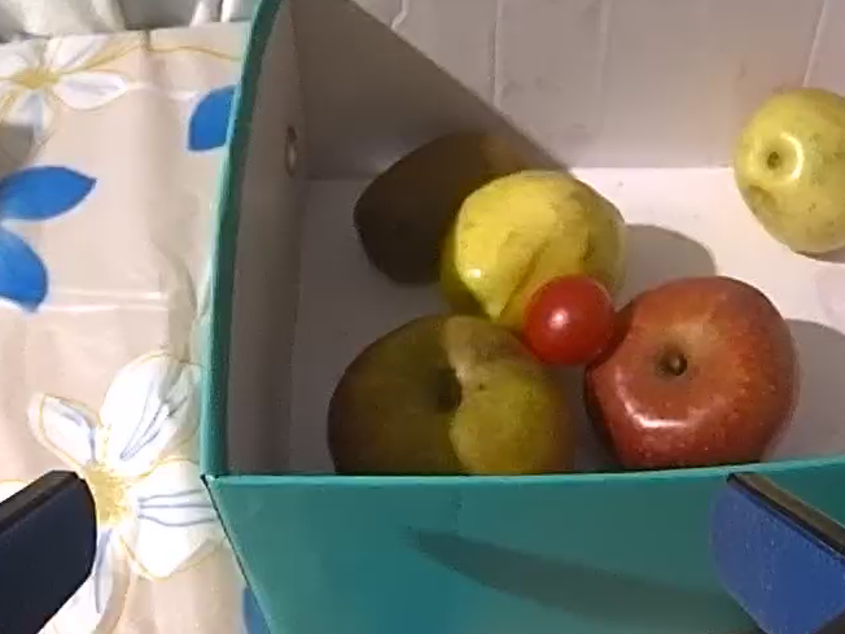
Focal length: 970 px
Prompt: Verify: width of the cherry tomato at pixel (565, 328) > 4.5 cm? (Y/N)
Response: N

Prompt: How far apart, point to point, are the red apple at pixel (695, 381) and the cherry tomato at pixel (565, 328) in cm? Leave out the unit.
Response: 4.1

Prompt: how far away is the red apple from the camera in this shot
Measure in cm. Leave out the unit.
Response: 26.7

Prompt: What's the distance to the cherry tomato at pixel (565, 328) from the camera position in cm? Leave out the unit.
Response: 27.6

